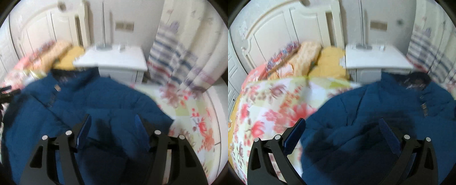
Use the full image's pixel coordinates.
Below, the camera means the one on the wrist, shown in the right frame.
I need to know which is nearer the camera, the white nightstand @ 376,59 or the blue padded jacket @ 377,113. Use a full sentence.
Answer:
Looking at the white nightstand @ 376,59 and the blue padded jacket @ 377,113, the camera sits closer to the blue padded jacket.
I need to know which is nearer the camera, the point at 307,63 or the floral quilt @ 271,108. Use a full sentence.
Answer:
Looking at the point at 307,63 and the floral quilt @ 271,108, the camera sits closer to the floral quilt @ 271,108.
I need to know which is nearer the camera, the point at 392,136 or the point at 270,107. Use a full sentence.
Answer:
Looking at the point at 392,136 and the point at 270,107, the camera sits closer to the point at 392,136.
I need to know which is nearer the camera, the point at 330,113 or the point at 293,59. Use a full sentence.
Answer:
Looking at the point at 330,113 and the point at 293,59, the camera sits closer to the point at 330,113.
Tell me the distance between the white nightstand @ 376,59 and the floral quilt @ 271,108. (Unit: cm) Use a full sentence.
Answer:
The vector from the white nightstand @ 376,59 to the floral quilt @ 271,108 has a length of 62.6 centimeters.
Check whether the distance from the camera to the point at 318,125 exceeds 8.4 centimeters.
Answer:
yes
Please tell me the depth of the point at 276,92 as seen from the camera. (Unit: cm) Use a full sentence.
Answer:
Seen from the camera, the point at 276,92 lies at a depth of 16.5 centimeters.
